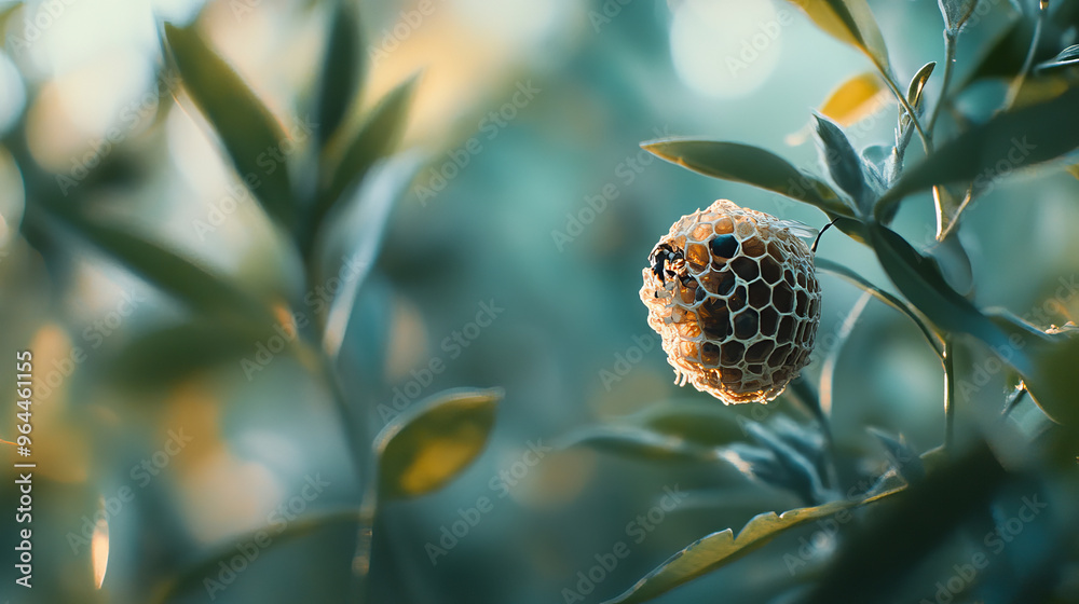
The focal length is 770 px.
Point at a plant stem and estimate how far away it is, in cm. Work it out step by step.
Location: (948, 395)
Endpoints: (948, 335), (950, 451)
Size in the image = √((950 − 948)² + (451 − 335)²) = 116 px
True size ≈ 2.3 cm
Distance from the camera = focal length × true size / size in the image = 770 × 2.3 / 116 = 15.3 cm
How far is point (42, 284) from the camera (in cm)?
28.0
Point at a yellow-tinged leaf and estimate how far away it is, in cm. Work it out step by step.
Location: (434, 441)
Endpoints: (379, 485), (500, 389)
Size in the image = √((500 − 379)² + (485 − 389)²) = 154 px
True size ≈ 4.0 cm
Distance from the camera = focal length × true size / size in the image = 770 × 4.0 / 154 = 20.0 cm
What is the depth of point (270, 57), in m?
0.322
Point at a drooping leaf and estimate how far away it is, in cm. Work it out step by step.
Location: (171, 273)
Endpoints: (52, 208), (272, 325)
Size in the image = √((272 − 52)² + (325 − 208)²) = 249 px
True size ≈ 7.3 cm
Distance from the camera = focal length × true size / size in the image = 770 × 7.3 / 249 = 22.6 cm
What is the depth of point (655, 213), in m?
0.324
